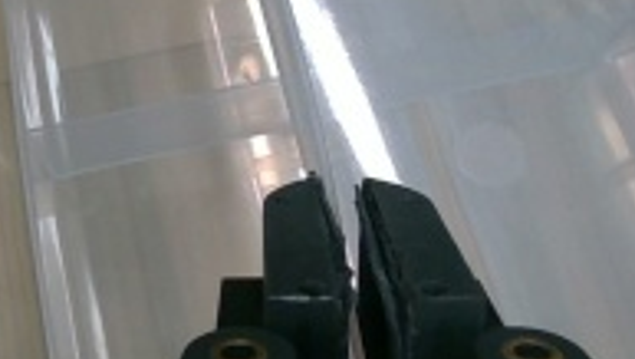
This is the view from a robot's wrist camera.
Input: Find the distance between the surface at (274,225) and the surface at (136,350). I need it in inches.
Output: 9
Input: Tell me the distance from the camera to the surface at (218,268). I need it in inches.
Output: 12
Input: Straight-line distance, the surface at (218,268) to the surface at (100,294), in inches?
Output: 2
